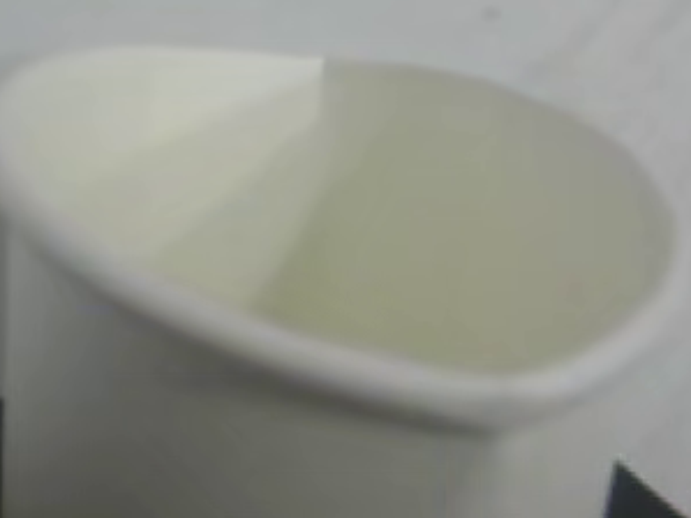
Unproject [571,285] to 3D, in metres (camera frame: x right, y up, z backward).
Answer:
(0.026, -0.003, -0.139)

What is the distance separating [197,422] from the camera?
2.98 inches

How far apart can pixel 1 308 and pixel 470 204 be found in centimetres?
5.7

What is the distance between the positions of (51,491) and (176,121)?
0.174 feet

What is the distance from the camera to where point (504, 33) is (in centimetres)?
15.2

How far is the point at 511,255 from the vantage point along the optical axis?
0.446 feet

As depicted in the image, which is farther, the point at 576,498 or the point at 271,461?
the point at 576,498

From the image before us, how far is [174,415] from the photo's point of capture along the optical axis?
7.6cm

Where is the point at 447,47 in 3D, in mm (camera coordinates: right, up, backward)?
(13, 27, -151)

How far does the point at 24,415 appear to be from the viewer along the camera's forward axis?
9.3cm

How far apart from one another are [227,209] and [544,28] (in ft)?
0.166

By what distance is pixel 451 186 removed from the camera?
13.4cm

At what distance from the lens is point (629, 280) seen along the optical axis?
0.475 feet

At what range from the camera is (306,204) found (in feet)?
0.436

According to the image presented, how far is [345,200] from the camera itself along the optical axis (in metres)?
0.133

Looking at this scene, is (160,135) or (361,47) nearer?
(160,135)

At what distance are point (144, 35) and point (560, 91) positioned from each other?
5.3cm

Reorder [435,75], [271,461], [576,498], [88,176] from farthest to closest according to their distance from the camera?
[435,75] > [88,176] > [576,498] > [271,461]

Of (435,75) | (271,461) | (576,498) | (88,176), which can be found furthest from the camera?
(435,75)

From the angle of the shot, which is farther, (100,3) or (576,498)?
(100,3)

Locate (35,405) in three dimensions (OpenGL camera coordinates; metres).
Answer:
(-0.023, -0.011, -0.090)

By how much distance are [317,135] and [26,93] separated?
3.3cm

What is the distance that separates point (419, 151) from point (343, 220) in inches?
0.46
